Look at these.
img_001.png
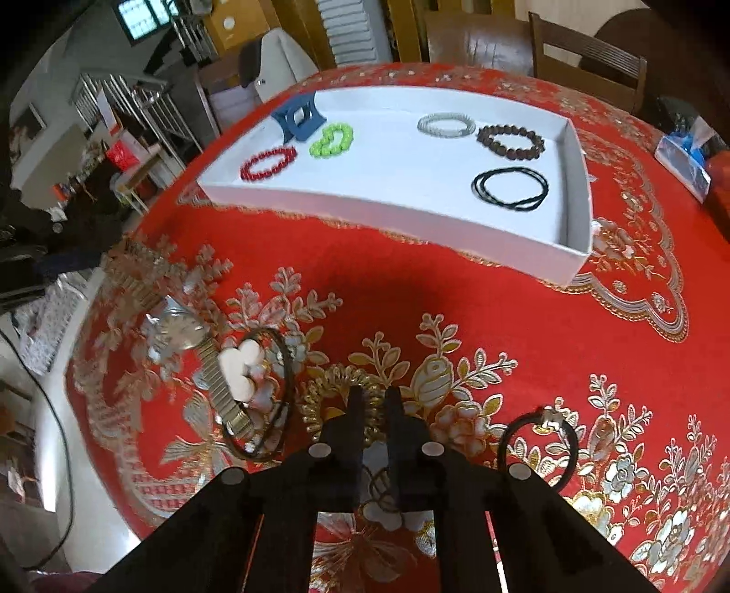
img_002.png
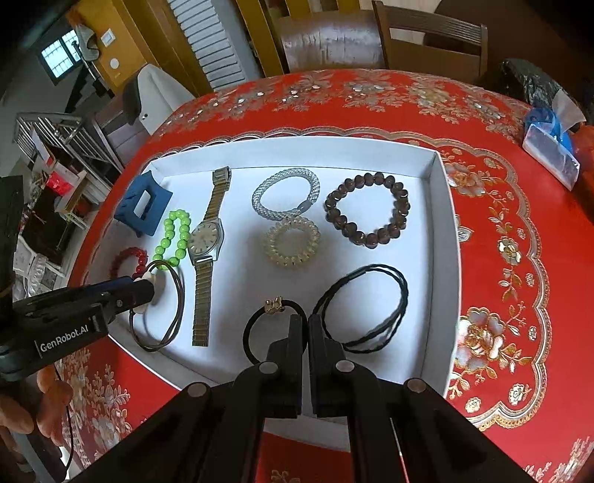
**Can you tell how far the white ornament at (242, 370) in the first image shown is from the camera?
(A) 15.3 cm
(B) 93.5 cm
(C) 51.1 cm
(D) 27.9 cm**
(A) 15.3 cm

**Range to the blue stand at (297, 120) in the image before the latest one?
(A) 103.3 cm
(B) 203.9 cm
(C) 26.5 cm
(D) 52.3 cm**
(C) 26.5 cm

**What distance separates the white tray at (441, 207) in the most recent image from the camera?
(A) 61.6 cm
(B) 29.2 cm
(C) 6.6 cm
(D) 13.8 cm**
(D) 13.8 cm

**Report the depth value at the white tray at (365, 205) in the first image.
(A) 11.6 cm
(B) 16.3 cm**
(B) 16.3 cm

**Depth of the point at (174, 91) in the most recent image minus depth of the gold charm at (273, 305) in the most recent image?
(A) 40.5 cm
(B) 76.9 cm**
(A) 40.5 cm

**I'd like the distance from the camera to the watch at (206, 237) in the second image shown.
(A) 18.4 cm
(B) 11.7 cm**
(A) 18.4 cm

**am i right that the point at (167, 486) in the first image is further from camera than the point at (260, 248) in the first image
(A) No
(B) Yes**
(A) No

